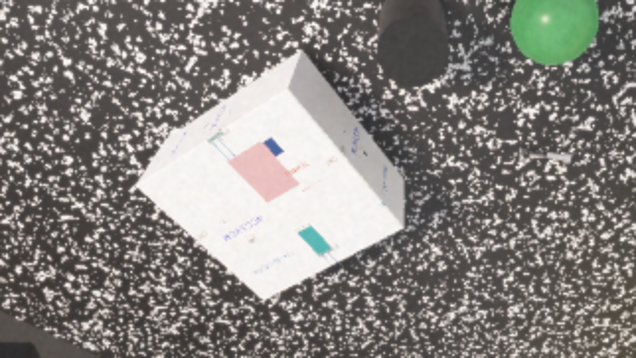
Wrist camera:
Q1. Is the bolt seen at (548, 155) less than 210 millimetres away from where the picture was taken?
A1. No.

Q2. Next: point (239, 40) or the ball seen at (554, 20), which is closer to the camera?
A2. ball seen at (554, 20)

Q3. How much distance separates the camera from the box seen at (277, 180)? (Unit: millimeters) Number only.
A3. 321

Q4. depth of the cylinder seen at (411, 38)
(Unit: millimeters) Number only.
A4. 273

Q5. Please compute the straight-line distance between point (239, 40) and the ball seen at (554, 20). (Unit: millimeters) Number only.
A5. 165

Q6. Please report the distance between the lens and point (313, 214). (Unit: millimeters) Number only.
A6. 331

Q7. Say how far the cylinder seen at (411, 38) is from the bolt seen at (548, 155). (Unit: millimeters) Number only.
A7. 128

Q8. Depth reading at point (101, 339)? (Unit: millimeters) Number only.
A8. 483

